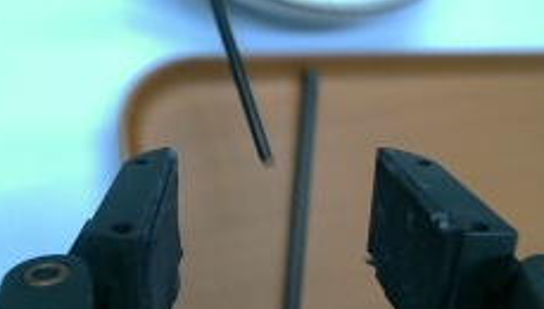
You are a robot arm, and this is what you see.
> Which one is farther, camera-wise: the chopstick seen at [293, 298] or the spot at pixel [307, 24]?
The spot at pixel [307, 24].
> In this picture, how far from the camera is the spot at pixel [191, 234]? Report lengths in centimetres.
I'd estimate 18.4cm.
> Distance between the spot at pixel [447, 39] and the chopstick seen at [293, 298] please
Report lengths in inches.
Estimated: 6.6in.
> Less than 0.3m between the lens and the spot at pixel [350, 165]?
Yes
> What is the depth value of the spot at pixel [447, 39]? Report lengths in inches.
Approximately 11.0in.
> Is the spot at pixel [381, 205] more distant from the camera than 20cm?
No
